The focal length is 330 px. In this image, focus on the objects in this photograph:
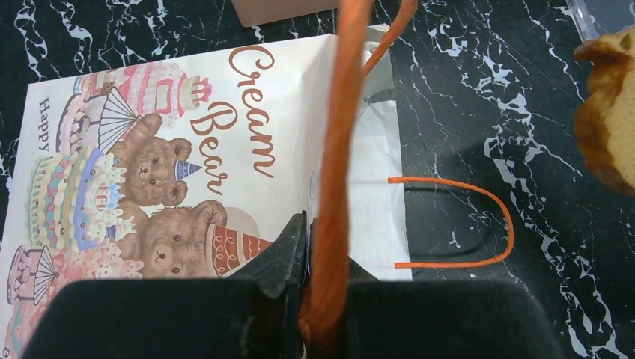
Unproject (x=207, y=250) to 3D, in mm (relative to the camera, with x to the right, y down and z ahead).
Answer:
(-98, 64, 305)

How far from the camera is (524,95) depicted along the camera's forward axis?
31.7 cm

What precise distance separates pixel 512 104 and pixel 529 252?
14.3cm

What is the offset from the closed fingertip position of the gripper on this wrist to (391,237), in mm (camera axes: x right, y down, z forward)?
(75, 32, 149)

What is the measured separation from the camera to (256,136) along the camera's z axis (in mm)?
335

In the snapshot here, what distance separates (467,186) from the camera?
30.4 cm

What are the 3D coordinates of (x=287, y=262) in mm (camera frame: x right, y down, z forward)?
(-7, 22, 90)

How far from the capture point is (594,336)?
27.2 cm

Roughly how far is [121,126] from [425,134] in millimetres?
320

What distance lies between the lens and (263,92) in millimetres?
348

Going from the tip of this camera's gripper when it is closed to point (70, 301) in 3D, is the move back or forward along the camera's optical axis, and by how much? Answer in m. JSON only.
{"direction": "back", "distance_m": 0.115}

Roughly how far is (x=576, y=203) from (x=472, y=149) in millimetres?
103

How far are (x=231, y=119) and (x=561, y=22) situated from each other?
356 millimetres

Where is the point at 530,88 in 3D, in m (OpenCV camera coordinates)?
(0.218, -0.094, 0.318)

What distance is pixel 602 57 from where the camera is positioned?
0.580ft

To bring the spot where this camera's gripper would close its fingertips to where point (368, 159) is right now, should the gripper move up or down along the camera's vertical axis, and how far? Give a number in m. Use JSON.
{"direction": "up", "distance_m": 0.041}

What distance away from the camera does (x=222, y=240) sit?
30.6 cm

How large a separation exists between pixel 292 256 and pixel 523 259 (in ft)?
0.917

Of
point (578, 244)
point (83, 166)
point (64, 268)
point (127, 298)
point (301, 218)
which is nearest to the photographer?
point (127, 298)

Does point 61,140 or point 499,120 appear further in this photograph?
point 61,140

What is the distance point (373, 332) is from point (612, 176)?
0.697 feet

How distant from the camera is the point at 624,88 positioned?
0.548 feet

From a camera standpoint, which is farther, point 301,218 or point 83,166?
point 83,166

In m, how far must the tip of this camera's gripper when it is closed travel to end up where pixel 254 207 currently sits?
0.173

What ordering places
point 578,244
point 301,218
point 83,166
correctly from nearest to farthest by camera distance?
point 301,218 → point 578,244 → point 83,166

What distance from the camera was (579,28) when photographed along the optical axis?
0.326 meters
